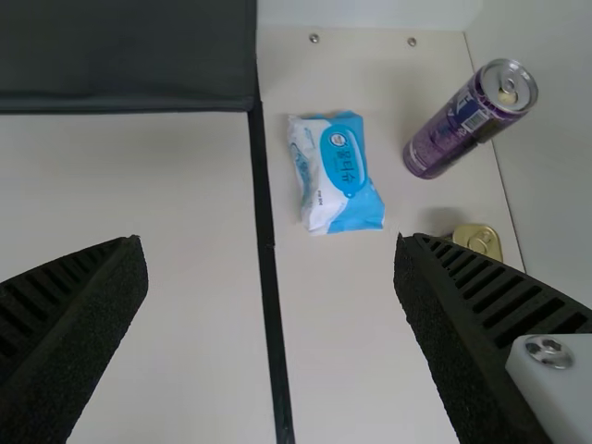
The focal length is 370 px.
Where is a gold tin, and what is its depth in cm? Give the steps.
Pixel: (477, 240)
Edges: (455, 227), (500, 246)
Size in pixels = √((500 − 455)² + (246 − 227)²) = 49 px
Real size ≈ 5.4 cm
Distance = focal length × real size ÷ size in pixels = 370 × 5.4 ÷ 49 = 40.8 cm
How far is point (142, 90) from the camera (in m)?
0.39
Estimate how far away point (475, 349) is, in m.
0.07
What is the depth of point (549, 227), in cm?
41.3
